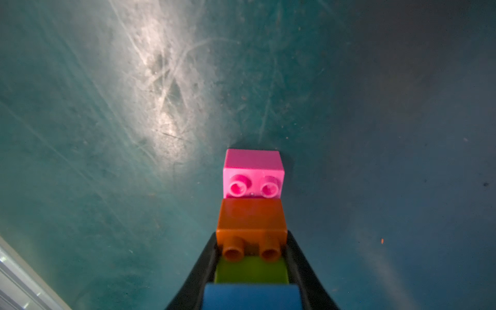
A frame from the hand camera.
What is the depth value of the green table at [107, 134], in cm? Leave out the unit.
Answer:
10.0
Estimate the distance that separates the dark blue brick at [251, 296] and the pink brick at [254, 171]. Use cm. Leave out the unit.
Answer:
4.7
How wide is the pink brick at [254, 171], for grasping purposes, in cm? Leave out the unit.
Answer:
3.1
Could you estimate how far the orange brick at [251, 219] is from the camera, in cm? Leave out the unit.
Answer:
8.1
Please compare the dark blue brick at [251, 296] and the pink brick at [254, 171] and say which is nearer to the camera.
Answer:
dark blue brick
